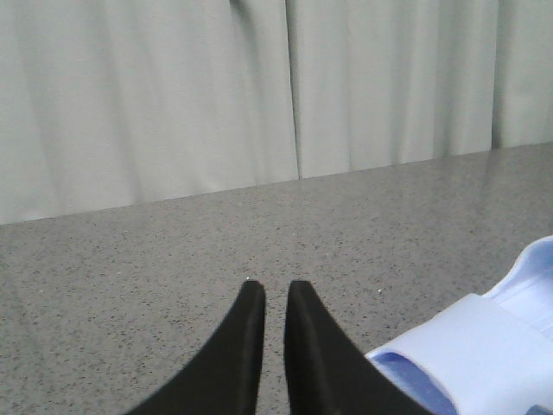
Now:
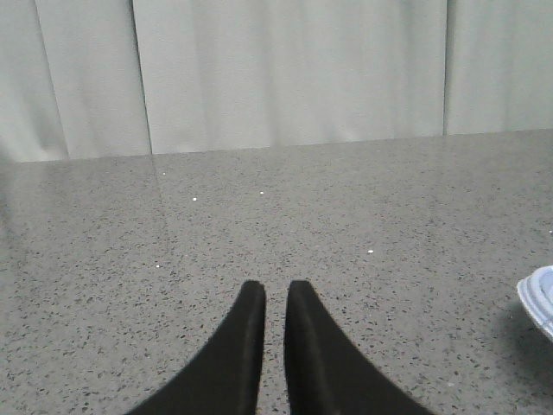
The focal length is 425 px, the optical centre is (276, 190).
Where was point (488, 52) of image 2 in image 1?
[329, 103]
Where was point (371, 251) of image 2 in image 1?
hidden
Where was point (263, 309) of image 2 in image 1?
on the gripper
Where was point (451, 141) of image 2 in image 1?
[305, 186]
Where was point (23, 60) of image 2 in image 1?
out of view
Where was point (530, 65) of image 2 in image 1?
[364, 112]
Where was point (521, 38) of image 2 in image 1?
[355, 89]
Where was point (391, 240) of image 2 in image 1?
hidden
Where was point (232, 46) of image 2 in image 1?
[77, 106]
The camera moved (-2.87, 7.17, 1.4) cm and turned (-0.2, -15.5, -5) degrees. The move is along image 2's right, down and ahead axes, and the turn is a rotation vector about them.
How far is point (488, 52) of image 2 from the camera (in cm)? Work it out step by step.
Same point in image 1: (329, 103)
Lens distortion: small
With the camera's turn undone = (329, 103) rotated by (0.2, 15.5, 5) degrees = (461, 105)
Parallax in y = 105 - 52 = 53 px
Pixels from centre = 105 - 190 = -85 px
Depth = (focal length * move down - pixels from centre * move ahead) / parallax = (425 * 7.17 - (-85) * 1.4) / 53 = (3047.25 - (-119)) / 53 = 3166.25 / 53 = 59.7 cm
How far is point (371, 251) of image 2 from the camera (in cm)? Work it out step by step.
Same point in image 1: hidden, so can't triangulate
Depth: about 33.3 cm
